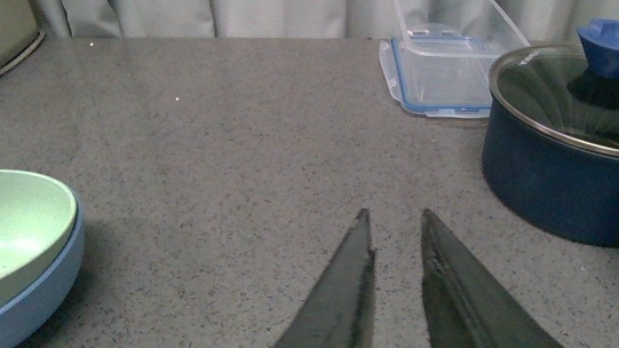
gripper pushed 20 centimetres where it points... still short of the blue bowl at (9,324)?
no
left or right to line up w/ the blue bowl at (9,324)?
left
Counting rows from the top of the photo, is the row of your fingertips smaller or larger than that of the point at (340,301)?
smaller
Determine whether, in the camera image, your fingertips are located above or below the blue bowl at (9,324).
above
